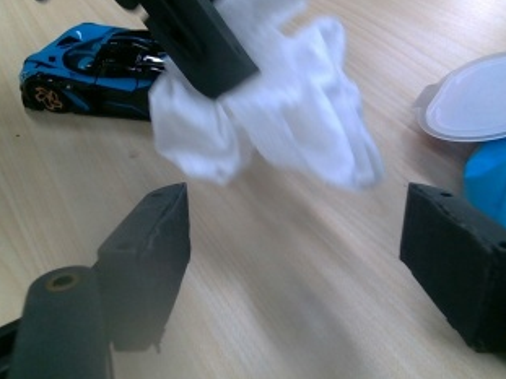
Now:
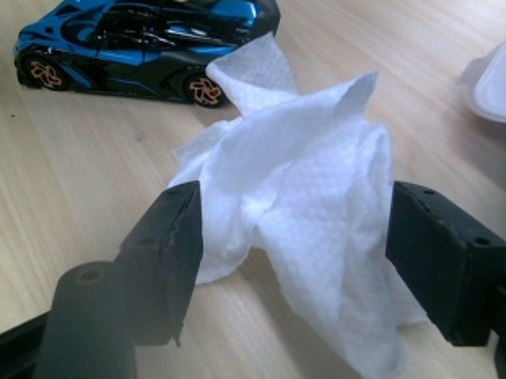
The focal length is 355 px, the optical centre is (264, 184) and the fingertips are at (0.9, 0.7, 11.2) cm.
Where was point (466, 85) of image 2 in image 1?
[419, 108]
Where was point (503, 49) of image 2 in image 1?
[452, 77]
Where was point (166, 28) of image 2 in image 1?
[158, 58]
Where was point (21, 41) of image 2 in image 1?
[27, 69]
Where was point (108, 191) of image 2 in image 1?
[104, 201]
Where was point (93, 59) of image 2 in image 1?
[92, 85]
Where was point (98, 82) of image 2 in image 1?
[96, 105]
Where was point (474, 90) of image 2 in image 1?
[425, 112]
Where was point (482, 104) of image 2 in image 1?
[431, 125]
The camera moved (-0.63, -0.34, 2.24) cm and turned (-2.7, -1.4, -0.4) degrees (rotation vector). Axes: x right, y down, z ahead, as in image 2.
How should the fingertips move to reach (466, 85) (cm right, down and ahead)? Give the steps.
Match in image 1: (419, 108)
Lens distortion: small
With the camera's turn undone = (419, 108) rotated by (2.7, 1.4, 0.4) degrees = (432, 90)
Shift in x = 432 - 466 = -34 px
Pixels from centre = 432 - 264 = 168 px
Depth = (focal length · move right - pixels from centre · move ahead) / shift = (355 · (-0.63) - 168 · 2.24) / (-34) = (-223.65 - 376.32) / (-34) = -599.97 / (-34) = 17.6 cm
Right of the camera = (x - centre x) · depth / focal length = (466 - 264) · 17.6 / 355 = 10.0 cm
Down from the camera = (y - centre y) · depth / focal length = (85 - 184) · 17.6 / 355 = -4.9 cm
From the fingertips = (right, down, depth) - fingertips = (10.0, -4.9, 17.6) - (0.9, 0.7, 11.2) = (9.1, -5.6, 6.4) cm
If I closed now, would that point be between the fingertips? no
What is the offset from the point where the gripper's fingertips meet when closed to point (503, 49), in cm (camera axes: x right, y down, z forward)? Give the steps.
Match in image 1: (452, 77)
Lens distortion: small
With the camera's turn undone = (452, 77) rotated by (2.7, 1.4, 0.4) degrees = (467, 58)
Shift in x = 467 - 503 = -36 px
Pixels from centre = 467 - 264 = 203 px
Depth = (focal length · move right - pixels from centre · move ahead) / shift = (355 · (-0.63) - 203 · 2.24) / (-36) = (-223.65 - 454.72) / (-36) = -678.37 / (-36) = 18.8 cm
Right of the camera ≈ 12.8 cm
Down from the camera ≈ -7.3 cm
From the fingertips = (right, down, depth) - fingertips = (12.8, -7.3, 18.8) - (0.9, 0.7, 11.2) = (11.9, -8.0, 7.6) cm
If I closed now, would that point be between the fingertips? no
